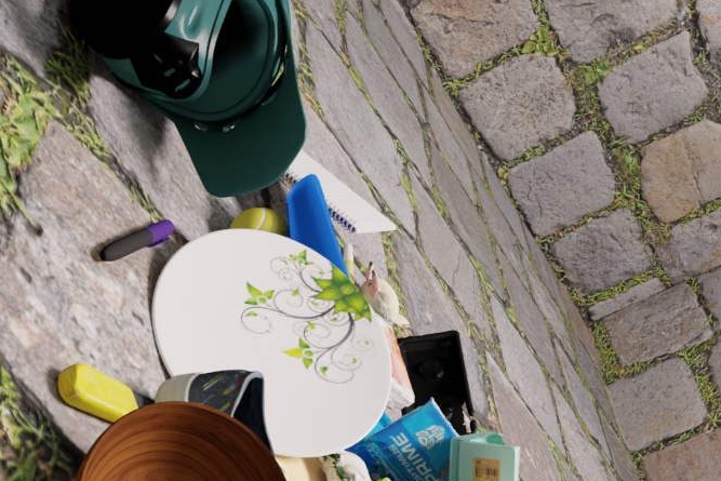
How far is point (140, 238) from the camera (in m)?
0.826
